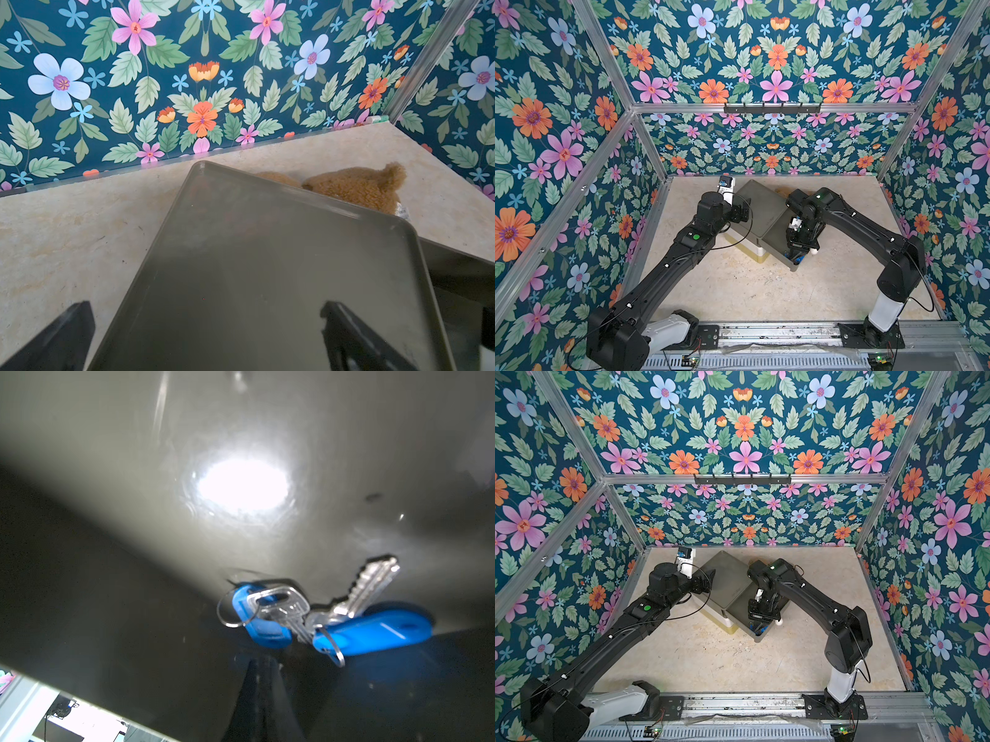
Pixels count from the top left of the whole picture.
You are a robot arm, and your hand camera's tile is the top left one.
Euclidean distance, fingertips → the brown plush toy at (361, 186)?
0.34 m
